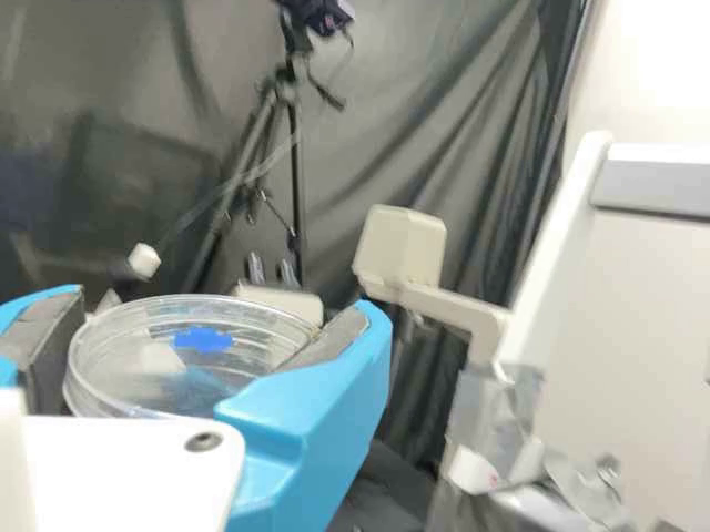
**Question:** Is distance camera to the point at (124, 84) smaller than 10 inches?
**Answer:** No.

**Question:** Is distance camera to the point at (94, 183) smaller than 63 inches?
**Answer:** Yes.

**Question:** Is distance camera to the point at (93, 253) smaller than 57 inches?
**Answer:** Yes.

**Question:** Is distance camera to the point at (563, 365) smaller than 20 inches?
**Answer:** No.

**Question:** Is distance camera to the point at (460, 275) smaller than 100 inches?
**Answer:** Yes.

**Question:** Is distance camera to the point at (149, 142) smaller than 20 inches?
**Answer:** No.

